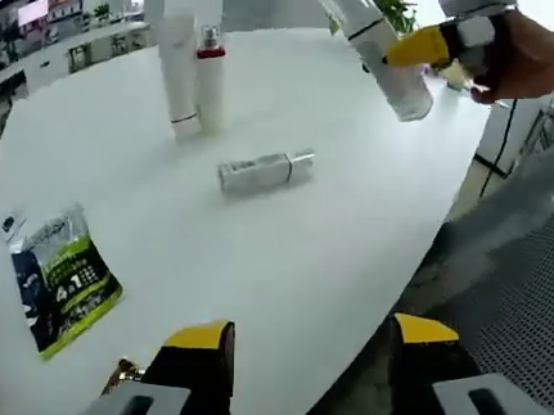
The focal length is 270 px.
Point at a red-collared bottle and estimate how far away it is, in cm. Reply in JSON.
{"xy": [210, 85], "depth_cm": 33.5}
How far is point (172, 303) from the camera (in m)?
0.192
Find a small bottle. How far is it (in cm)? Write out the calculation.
Position in the image: (265, 171)
Endpoints: (265, 155), (271, 191)
Apparent size = sqrt((271 - 265)^2 + (191 - 155)^2) = 36 px
True size: about 4.2 cm
Distance from the camera = focal length * true size / apparent size = 270 * 4.2 / 36 = 31.5 cm
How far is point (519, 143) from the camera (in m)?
1.777
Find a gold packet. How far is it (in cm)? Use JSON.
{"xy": [121, 368], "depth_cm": 13.9}
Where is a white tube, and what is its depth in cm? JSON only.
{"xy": [181, 79], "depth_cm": 29.8}
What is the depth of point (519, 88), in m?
0.199
